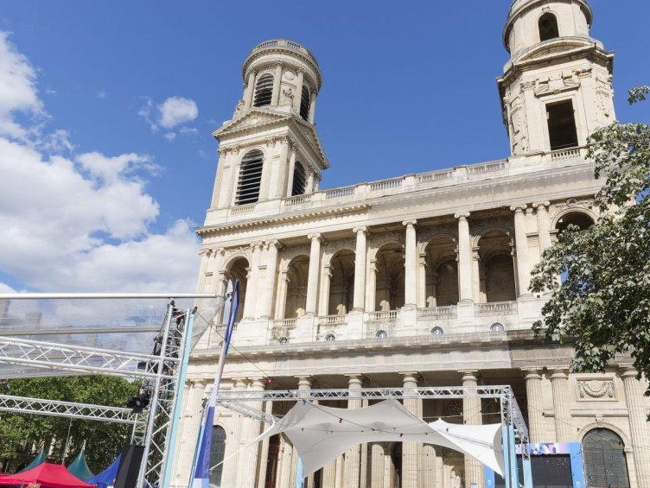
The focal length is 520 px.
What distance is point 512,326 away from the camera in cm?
2280

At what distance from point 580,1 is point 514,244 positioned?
56.2 feet

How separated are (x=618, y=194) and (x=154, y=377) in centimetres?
944

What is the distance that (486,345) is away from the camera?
72.8ft

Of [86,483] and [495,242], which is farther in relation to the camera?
[495,242]

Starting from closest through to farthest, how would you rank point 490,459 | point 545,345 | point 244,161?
point 490,459 → point 545,345 → point 244,161

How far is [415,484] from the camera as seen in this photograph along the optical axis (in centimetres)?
2175

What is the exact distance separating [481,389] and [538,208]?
537 inches

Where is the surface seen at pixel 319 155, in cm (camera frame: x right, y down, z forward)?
(-38, -632, 3823)

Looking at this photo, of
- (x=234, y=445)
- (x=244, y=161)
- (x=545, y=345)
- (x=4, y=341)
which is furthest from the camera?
(x=244, y=161)

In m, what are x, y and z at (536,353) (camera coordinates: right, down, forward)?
(8.93, 4.67, 21.36)

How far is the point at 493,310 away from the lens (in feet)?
78.1

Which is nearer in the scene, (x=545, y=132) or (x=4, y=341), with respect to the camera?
(x=4, y=341)

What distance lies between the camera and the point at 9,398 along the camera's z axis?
1232cm

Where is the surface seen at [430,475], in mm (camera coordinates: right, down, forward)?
(4855, 10718, 22961)

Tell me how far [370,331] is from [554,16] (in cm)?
2271

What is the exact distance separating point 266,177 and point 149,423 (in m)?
26.4

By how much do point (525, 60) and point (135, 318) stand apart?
28426 mm

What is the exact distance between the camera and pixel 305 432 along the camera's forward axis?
16905mm

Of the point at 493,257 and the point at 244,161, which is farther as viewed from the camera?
the point at 244,161

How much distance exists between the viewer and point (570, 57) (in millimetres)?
29537

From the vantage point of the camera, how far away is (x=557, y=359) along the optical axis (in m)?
21.0

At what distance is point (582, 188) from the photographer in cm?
2468
